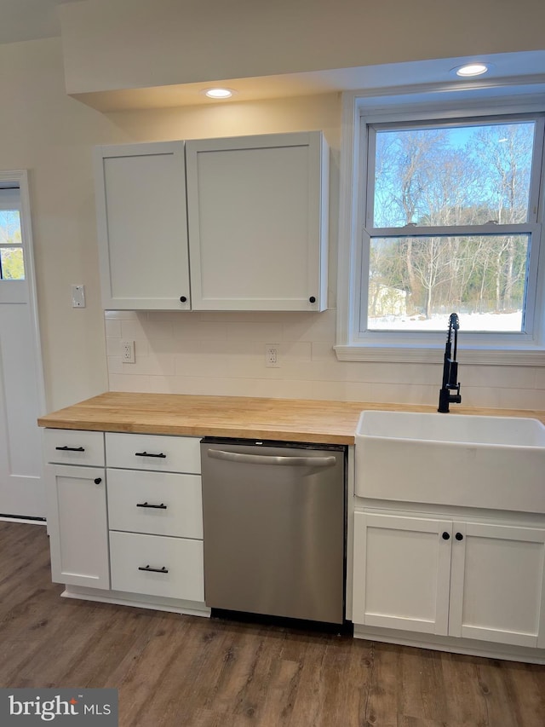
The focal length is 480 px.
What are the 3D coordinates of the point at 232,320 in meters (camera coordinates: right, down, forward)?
(-0.22, -0.23, 2.58)

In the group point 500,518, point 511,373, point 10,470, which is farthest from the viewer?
point 10,470

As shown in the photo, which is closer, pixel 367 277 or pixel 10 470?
pixel 367 277

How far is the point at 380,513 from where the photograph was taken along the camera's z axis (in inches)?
76.3

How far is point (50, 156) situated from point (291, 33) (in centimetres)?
149

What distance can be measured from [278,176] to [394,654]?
208cm

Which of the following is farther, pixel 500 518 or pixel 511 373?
pixel 511 373

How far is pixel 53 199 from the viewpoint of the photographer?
2717 mm

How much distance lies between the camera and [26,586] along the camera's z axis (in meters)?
2.48

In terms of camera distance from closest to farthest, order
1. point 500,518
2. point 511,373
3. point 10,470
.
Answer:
point 500,518 → point 511,373 → point 10,470

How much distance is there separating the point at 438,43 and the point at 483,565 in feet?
6.74

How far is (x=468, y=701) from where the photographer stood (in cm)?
174

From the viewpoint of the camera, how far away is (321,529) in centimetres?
198

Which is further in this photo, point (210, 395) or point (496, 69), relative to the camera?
point (210, 395)

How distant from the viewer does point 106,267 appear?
240cm

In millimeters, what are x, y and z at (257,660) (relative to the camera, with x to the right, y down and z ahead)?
(-60, 1194, 1944)

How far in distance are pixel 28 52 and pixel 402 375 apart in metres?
2.63

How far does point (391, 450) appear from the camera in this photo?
1.87 meters

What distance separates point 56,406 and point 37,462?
1.53 feet

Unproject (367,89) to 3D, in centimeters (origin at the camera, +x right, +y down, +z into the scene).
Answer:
(44, -127, 224)

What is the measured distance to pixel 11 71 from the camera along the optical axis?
104 inches

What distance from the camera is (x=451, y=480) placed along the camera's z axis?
1841 mm

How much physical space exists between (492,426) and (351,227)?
1151 mm
